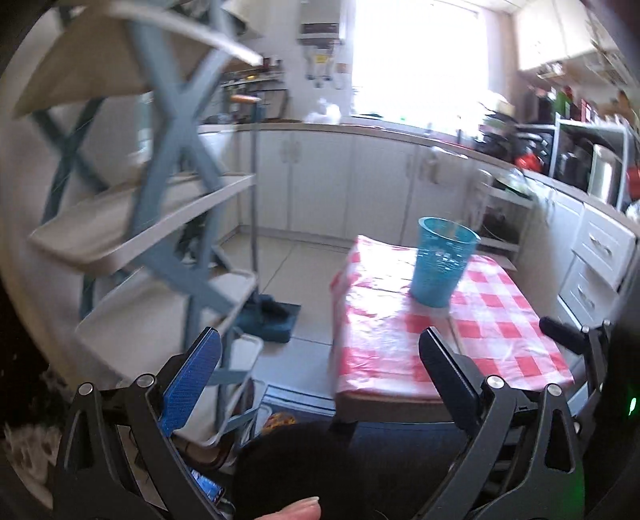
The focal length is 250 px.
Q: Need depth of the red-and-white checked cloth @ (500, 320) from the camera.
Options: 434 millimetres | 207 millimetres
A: 434 millimetres
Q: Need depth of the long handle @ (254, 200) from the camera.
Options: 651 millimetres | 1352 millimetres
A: 651 millimetres
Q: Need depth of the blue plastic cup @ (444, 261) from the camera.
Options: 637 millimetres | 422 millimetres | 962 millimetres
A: 422 millimetres
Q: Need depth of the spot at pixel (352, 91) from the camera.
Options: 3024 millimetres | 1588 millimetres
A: 1588 millimetres
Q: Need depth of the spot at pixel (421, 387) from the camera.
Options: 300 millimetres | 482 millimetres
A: 300 millimetres
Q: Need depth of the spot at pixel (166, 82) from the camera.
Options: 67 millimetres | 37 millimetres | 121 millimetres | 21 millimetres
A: 121 millimetres
